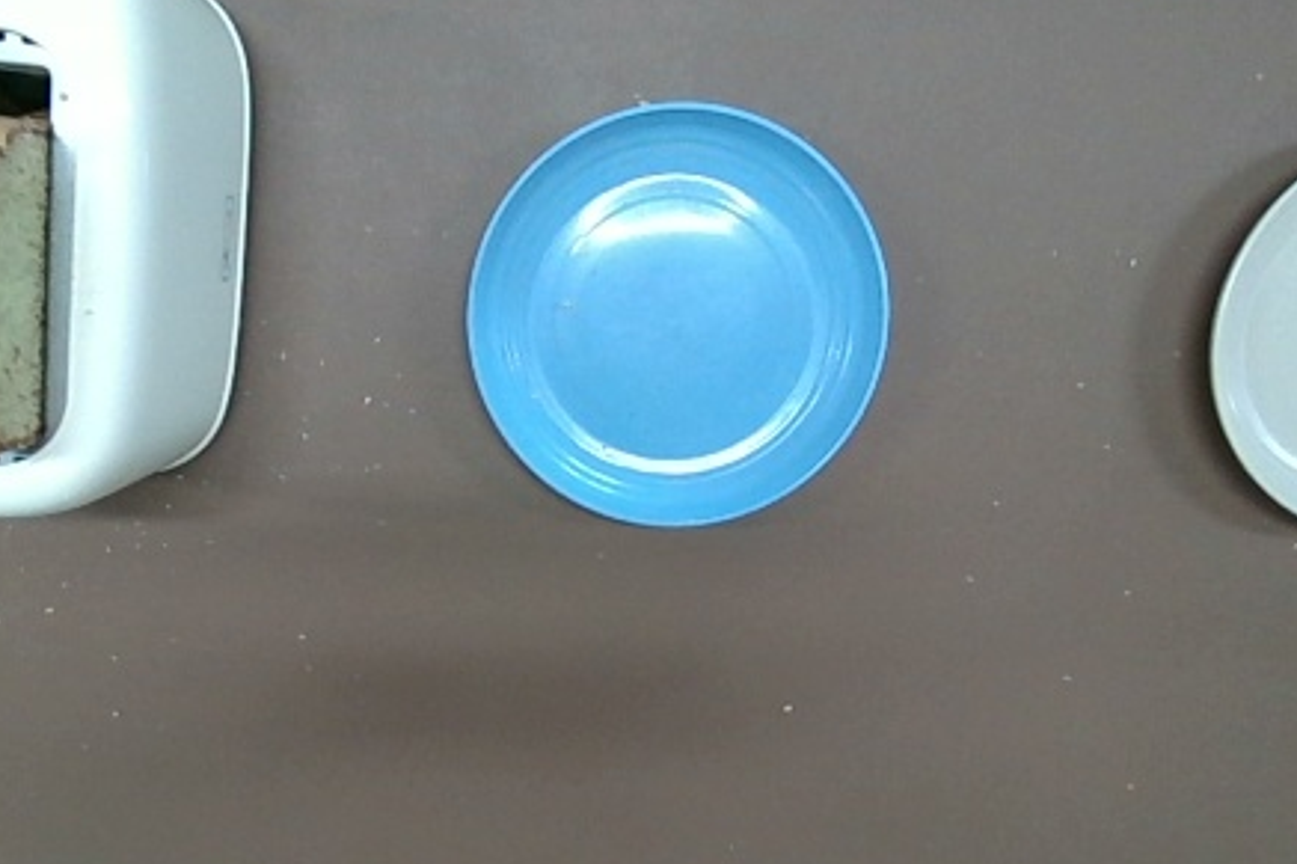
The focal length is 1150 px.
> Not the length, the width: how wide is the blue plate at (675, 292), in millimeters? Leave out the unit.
196
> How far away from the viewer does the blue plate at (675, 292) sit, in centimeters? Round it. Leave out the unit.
56
